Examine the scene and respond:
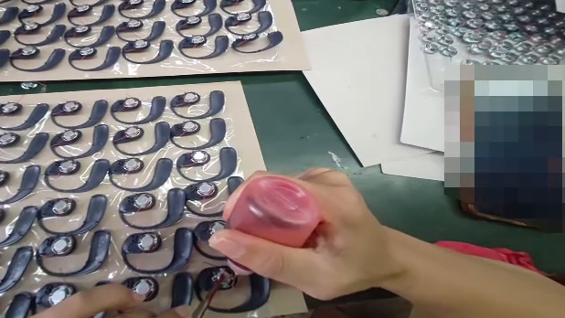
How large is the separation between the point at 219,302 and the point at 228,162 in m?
0.128

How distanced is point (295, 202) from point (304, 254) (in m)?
0.035

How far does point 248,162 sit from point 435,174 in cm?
17.4

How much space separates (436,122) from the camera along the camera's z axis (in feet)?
1.075

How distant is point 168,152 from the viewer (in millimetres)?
248

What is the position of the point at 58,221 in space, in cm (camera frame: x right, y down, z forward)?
(-17.3, 7.1, 20.5)

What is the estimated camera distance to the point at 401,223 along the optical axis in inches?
11.72

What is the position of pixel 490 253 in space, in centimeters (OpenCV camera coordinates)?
(14.3, 8.5, 30.3)

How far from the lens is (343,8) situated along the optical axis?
0.363 metres

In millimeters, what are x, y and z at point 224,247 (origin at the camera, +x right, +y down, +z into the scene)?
(-29, 55, 152)

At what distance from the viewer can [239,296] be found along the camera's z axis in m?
0.236

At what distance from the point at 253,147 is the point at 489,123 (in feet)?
0.720

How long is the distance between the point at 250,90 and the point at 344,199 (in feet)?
0.579

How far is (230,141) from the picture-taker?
267 mm

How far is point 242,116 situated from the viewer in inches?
10.99

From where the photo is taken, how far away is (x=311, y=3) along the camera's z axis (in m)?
0.351

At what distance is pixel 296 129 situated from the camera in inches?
11.60
